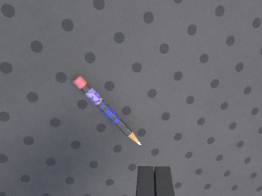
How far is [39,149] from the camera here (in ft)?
0.702

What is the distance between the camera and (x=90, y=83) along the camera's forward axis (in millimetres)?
207

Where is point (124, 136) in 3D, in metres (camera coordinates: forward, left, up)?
(0.230, 0.007, -0.038)

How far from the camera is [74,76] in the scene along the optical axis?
202mm

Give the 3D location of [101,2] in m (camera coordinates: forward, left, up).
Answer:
(0.191, 0.022, 0.072)

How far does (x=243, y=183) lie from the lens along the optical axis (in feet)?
0.951

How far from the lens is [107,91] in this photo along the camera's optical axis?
21.3cm

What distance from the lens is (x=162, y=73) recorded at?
0.719ft

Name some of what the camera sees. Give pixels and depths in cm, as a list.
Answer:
- pencil (104, 107): 20.8 cm

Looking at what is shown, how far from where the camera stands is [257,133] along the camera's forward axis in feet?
0.882

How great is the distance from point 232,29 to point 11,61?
189 millimetres

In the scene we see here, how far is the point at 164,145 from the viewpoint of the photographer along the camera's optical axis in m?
0.244
